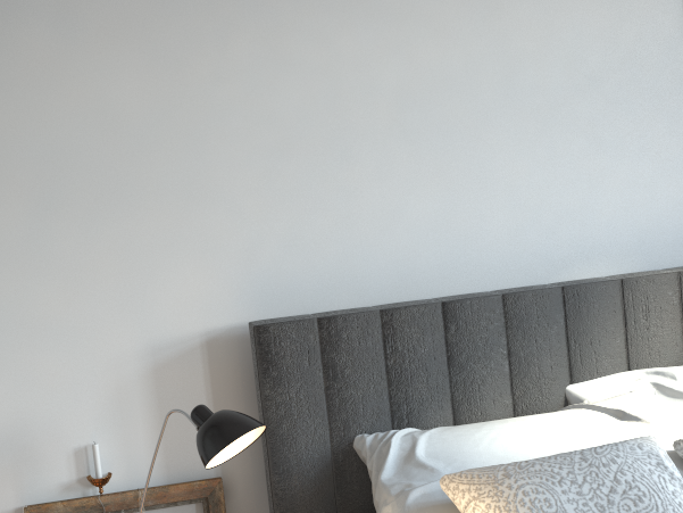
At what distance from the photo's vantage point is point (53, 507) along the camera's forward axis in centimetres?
260

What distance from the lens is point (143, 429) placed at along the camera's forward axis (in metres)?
2.68

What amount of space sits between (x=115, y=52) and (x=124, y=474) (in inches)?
44.2

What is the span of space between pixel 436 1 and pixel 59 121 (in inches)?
42.4

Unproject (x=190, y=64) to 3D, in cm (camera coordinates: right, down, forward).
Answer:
(-40, -51, 267)

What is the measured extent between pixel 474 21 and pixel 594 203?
62 cm

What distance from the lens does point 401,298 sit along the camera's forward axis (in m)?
2.82

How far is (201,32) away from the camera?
267cm

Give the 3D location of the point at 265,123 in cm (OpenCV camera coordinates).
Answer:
(-21, -36, 272)

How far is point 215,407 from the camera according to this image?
2.72 meters

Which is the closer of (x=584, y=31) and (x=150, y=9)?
(x=150, y=9)

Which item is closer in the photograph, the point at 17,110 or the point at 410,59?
the point at 17,110

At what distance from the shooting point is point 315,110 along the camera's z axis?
2746mm

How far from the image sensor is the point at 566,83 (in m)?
2.90

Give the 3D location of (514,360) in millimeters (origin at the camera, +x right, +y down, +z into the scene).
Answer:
(459, 276, 2725)

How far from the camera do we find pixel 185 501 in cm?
268

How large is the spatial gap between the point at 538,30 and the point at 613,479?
4.33 ft

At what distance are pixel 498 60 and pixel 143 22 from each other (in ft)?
3.22

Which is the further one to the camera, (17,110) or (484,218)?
(484,218)

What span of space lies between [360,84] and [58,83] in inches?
31.9

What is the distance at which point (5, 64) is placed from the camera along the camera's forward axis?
2563mm
